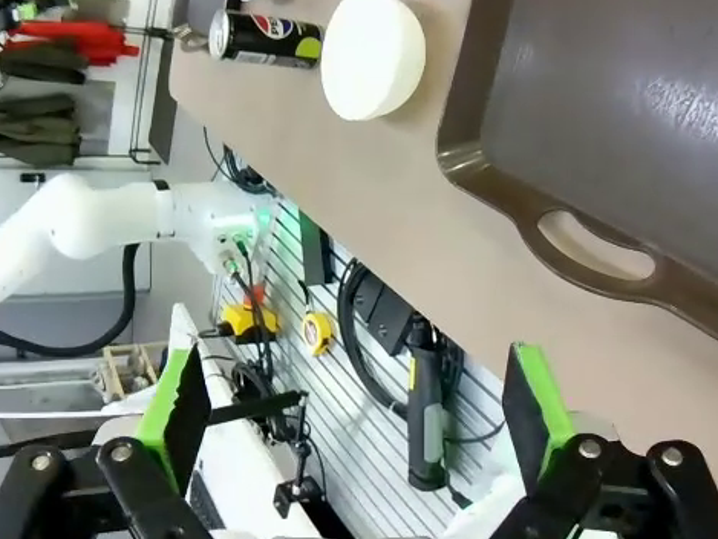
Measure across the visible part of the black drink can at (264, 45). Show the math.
Actual span: about 5.0 cm
Edges: (262, 63), (269, 16)
Span in pixels = sqrt((269 - 262)^2 + (63 - 16)^2) = 48 px
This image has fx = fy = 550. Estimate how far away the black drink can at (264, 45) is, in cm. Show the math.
Depth = focal length * actual span / span in pixels = 550 * 5.0 / 48 = 57.3 cm
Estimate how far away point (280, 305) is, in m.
0.98
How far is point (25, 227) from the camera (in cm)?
83.9
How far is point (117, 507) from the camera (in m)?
0.09
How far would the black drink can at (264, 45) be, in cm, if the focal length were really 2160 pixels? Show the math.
Depth = focal length * actual span / span in pixels = 2160 * 5.0 / 48 = 225.0 cm
